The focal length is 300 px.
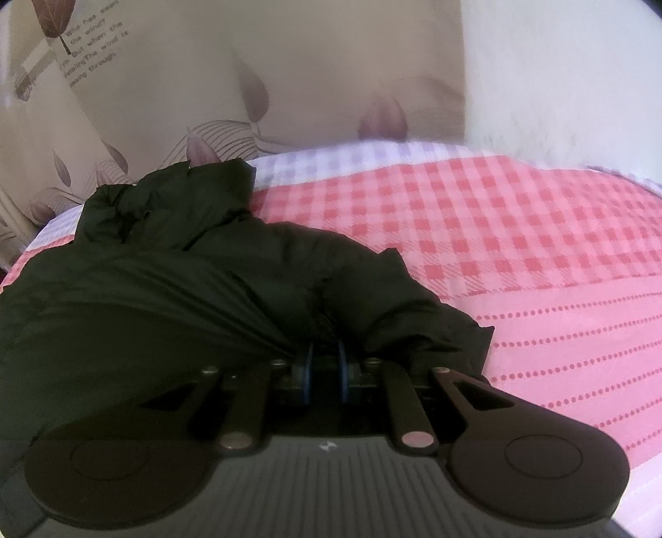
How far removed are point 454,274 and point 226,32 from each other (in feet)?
1.014

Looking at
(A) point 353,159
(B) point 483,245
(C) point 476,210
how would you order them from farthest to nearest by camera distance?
(A) point 353,159, (C) point 476,210, (B) point 483,245

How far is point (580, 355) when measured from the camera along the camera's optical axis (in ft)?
0.440

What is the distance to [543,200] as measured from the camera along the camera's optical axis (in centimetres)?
22.4

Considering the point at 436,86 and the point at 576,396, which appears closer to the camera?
the point at 576,396

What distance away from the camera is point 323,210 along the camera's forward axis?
0.277 metres

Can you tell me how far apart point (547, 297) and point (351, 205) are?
18.0cm

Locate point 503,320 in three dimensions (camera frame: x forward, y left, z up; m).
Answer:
(0.166, -0.106, -0.027)

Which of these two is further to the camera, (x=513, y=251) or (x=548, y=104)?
(x=548, y=104)

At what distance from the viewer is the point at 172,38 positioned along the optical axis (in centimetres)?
24.0

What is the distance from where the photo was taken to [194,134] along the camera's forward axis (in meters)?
0.353

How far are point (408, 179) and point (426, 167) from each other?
25 mm

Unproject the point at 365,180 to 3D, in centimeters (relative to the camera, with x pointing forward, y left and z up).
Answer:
(29.2, -3.6, 9.3)

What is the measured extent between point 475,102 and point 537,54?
9.6cm

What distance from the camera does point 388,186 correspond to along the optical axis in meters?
0.279

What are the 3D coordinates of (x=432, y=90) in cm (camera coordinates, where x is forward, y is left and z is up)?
(26.2, -10.6, 18.9)

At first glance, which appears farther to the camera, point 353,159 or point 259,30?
point 353,159

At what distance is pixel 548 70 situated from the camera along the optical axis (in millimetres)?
208

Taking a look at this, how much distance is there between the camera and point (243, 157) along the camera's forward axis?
37.3 cm

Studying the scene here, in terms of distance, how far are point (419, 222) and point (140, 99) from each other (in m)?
0.370

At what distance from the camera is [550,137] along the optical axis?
26.3cm

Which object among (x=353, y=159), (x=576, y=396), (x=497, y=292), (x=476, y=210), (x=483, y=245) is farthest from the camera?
(x=353, y=159)

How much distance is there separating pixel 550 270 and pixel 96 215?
413mm
